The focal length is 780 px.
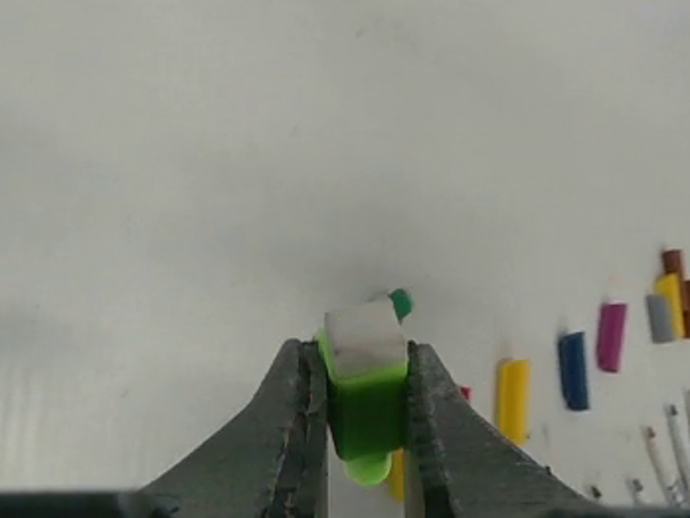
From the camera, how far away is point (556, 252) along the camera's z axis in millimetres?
420

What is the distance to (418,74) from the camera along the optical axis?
35.3 centimetres

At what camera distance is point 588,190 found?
1.480ft

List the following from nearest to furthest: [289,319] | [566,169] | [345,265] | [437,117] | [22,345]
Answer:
[22,345]
[289,319]
[345,265]
[437,117]
[566,169]

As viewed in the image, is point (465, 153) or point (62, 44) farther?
point (465, 153)

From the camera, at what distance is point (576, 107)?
1.483 feet

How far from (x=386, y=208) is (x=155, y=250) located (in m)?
0.112

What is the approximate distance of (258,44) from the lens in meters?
0.291

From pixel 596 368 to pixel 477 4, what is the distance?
0.210 m

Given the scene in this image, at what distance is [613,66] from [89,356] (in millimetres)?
388

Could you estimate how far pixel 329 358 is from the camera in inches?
4.66

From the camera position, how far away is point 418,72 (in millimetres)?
354

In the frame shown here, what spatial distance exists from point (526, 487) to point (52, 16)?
8.43 inches

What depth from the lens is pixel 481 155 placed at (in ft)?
1.250

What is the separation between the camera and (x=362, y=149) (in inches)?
12.74

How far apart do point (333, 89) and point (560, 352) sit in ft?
0.632

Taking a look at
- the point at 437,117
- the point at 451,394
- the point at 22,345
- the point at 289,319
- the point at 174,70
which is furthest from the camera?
the point at 437,117

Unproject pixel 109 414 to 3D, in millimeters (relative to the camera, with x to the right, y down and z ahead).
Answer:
(-71, 47, 236)

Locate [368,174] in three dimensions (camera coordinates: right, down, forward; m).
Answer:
(0.010, -0.035, 0.325)

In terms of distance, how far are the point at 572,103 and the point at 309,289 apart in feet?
0.771

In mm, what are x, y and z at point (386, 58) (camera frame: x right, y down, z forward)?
(18, -88, 340)

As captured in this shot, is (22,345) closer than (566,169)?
Yes

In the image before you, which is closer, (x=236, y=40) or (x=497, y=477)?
(x=497, y=477)
